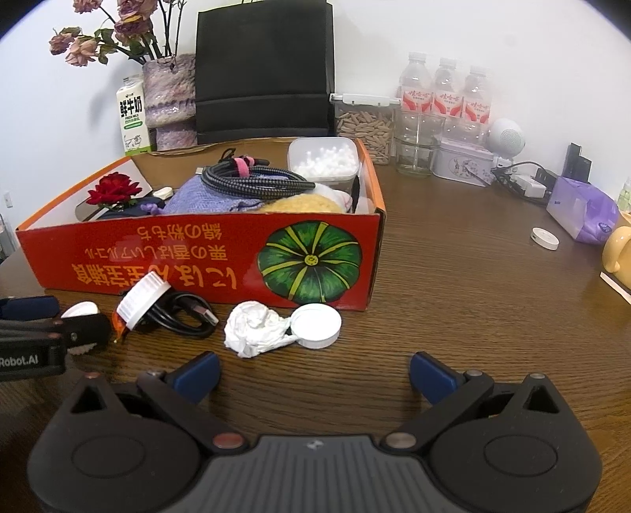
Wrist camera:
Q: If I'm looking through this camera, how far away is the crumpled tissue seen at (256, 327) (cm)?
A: 15.7 centimeters
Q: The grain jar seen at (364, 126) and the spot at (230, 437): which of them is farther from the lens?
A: the grain jar seen at (364, 126)
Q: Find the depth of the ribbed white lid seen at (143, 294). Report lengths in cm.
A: 15.5 centimeters
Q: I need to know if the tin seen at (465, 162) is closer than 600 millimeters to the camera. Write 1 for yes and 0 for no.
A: 1
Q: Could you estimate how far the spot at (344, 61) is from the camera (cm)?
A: 45.7 centimeters
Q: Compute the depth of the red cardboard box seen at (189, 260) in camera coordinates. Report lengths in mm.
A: 171 millimeters
